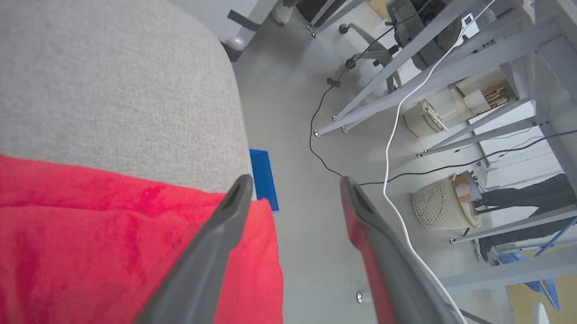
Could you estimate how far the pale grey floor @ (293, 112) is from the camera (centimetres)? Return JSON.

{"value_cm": 102.0}

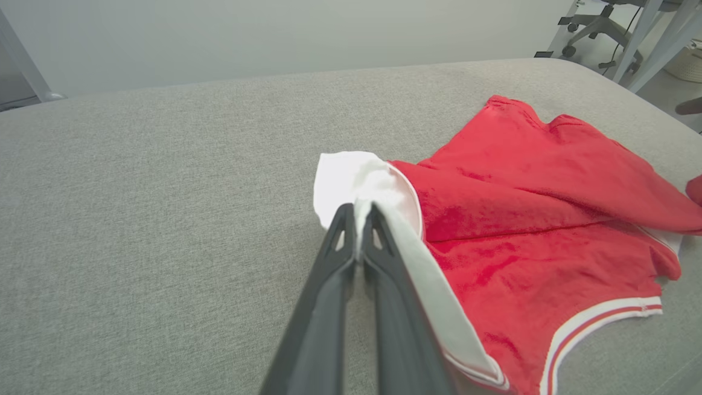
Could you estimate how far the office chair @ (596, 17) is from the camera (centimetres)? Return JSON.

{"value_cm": 145.6}

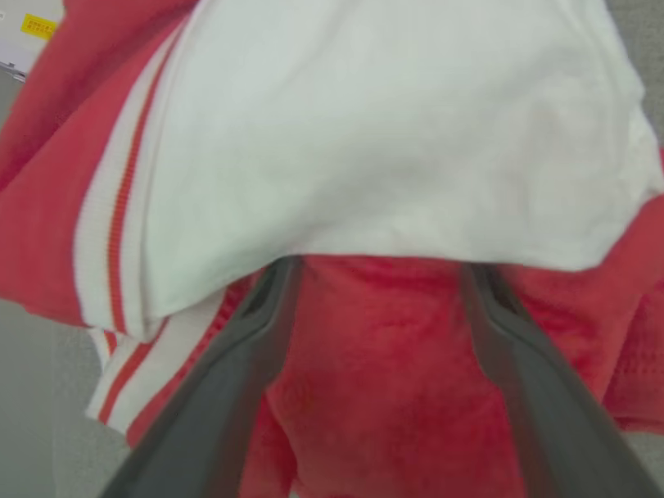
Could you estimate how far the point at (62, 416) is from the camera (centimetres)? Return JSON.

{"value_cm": 17.0}

